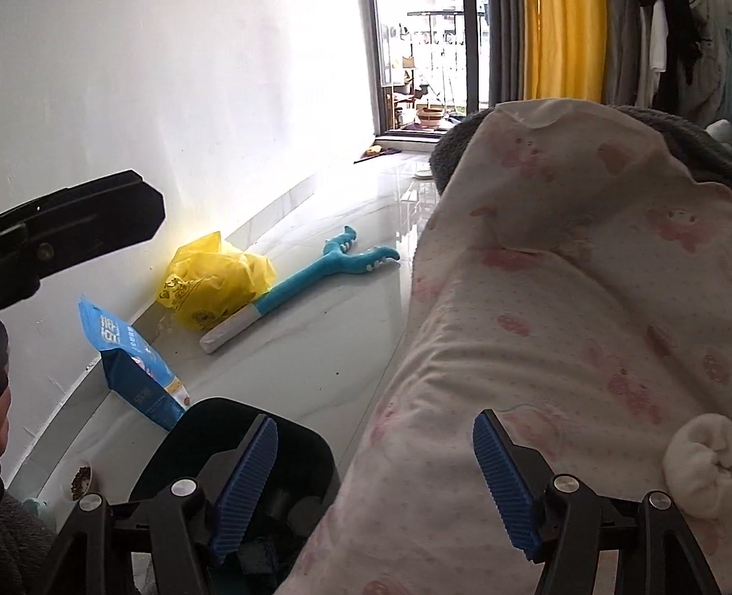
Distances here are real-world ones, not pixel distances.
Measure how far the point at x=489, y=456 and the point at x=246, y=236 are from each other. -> approx. 1302 millimeters
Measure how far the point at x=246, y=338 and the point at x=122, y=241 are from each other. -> approx. 862 millimeters
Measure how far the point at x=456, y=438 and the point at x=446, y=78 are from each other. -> approx. 3081 millimeters
